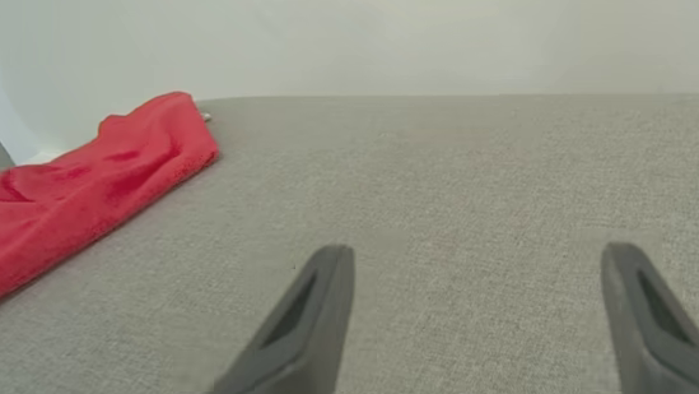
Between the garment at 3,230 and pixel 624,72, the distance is 45.6 cm.
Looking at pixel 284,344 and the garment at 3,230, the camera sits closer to pixel 284,344.
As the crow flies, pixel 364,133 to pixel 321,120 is 5.7 cm.
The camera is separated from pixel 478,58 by 58.7 cm.
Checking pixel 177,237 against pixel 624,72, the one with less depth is pixel 177,237.
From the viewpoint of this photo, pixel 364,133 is 41.2 cm away.
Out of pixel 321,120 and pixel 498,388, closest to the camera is pixel 498,388.
